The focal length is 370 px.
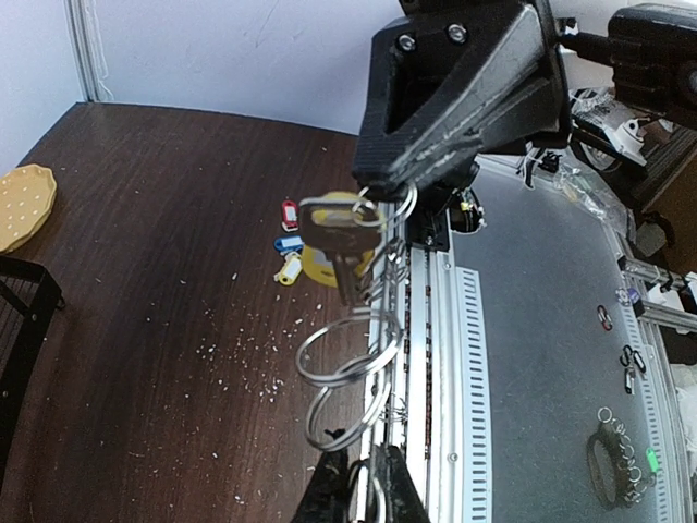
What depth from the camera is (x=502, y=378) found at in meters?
0.449

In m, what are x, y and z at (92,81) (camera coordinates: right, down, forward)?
(-0.606, -0.435, 0.600)

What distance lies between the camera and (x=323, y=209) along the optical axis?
10.4cm

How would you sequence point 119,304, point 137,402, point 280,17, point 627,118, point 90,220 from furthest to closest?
point 627,118
point 280,17
point 90,220
point 119,304
point 137,402

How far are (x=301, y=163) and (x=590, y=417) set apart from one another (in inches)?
24.24

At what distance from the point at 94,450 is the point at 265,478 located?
0.194 m

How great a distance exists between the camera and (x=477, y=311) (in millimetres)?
502

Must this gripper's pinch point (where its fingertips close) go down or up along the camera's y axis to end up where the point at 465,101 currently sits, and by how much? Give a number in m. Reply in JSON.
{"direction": "up", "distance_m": 0.100}

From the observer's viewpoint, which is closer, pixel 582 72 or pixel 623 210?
pixel 582 72

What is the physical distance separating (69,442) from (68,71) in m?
0.732

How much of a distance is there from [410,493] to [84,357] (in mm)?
440

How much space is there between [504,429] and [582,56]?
1.395 feet

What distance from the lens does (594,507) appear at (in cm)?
36.0

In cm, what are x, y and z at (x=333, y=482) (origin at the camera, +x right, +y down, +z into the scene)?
(-0.6, 4.5, 7.1)

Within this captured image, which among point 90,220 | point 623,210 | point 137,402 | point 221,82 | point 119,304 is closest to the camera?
point 137,402

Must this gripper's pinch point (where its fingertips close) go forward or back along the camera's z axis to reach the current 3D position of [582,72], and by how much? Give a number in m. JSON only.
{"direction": "forward", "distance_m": 0.021}

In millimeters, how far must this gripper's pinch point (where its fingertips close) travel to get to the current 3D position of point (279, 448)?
302

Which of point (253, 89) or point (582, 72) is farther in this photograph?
point (253, 89)

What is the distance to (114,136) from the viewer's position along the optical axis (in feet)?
1.814

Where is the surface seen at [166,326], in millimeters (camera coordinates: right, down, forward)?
(-231, 64, 395)

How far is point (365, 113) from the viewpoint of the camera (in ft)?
0.365

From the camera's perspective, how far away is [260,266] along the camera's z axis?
0.471 m

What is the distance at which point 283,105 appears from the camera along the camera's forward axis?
688mm

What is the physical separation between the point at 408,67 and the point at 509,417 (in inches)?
17.04

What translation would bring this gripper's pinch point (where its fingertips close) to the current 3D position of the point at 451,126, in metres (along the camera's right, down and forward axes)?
(0.024, -0.092, 0.000)

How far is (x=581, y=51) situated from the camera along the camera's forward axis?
10.2 cm
